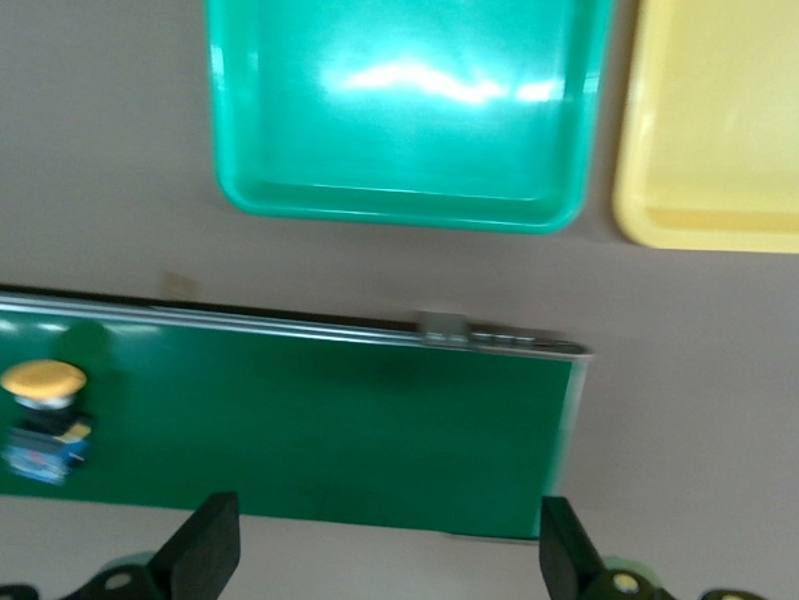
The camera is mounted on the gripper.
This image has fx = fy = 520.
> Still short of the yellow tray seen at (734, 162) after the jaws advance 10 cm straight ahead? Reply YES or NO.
YES.
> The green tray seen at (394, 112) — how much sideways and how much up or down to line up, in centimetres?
Left 1.1 cm and up 18.2 cm.
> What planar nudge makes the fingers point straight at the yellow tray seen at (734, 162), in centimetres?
Right 23.3 cm and up 14.9 cm.
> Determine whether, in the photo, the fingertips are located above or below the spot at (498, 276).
Below.
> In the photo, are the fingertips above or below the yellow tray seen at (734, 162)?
Below.
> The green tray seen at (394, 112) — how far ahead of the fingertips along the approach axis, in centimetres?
21.7 cm.
